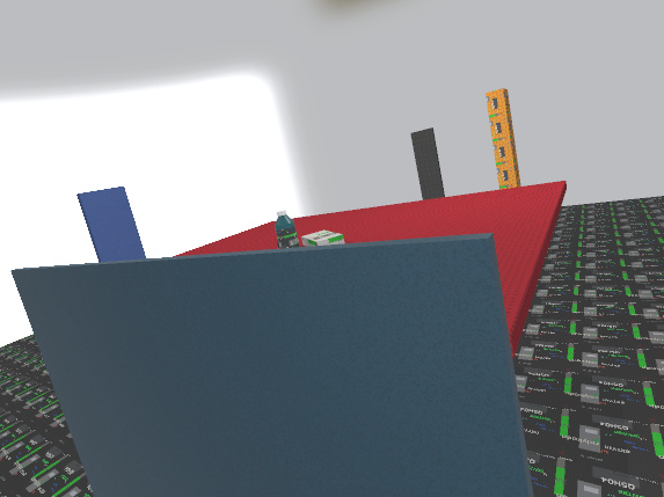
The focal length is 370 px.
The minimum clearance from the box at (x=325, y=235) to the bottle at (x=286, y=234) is 1.0 inches.
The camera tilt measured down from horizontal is 12 deg.
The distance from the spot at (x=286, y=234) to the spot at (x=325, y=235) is 4.6 inches.
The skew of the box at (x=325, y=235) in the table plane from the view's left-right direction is 69 deg.
